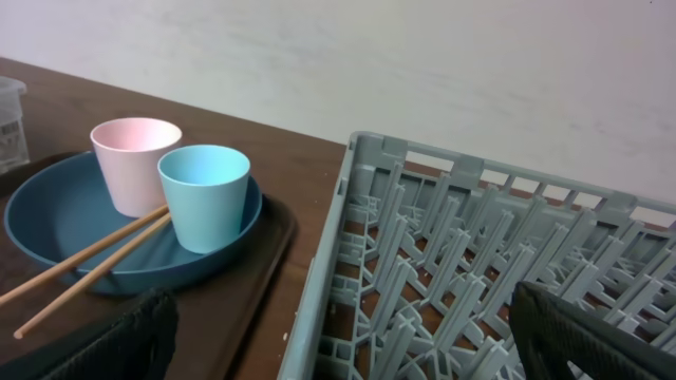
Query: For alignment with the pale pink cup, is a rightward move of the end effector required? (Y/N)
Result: N.
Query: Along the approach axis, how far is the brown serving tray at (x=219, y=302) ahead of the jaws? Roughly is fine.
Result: 15 centimeters.
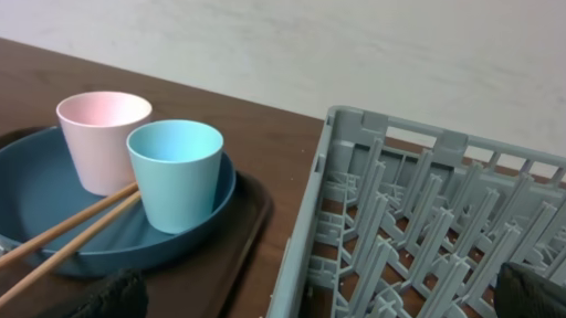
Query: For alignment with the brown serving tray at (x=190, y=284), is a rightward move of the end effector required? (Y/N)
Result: N.
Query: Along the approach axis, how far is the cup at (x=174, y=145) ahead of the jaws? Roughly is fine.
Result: 23 centimeters.
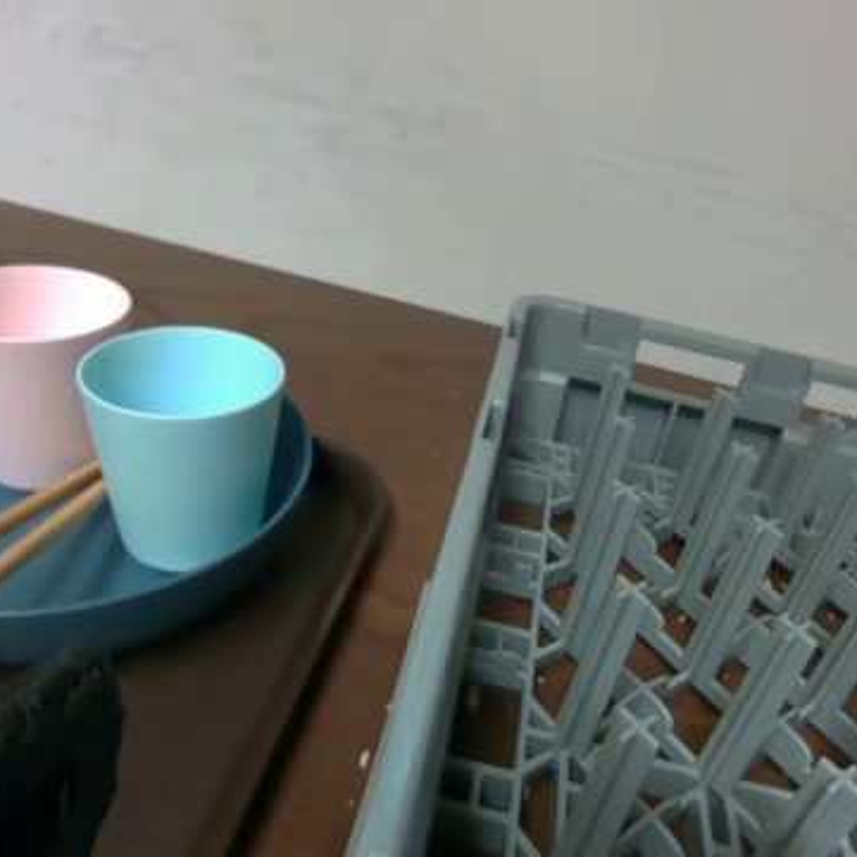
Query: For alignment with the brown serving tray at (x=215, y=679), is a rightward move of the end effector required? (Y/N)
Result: N.
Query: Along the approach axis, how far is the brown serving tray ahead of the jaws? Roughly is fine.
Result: 15 centimeters.
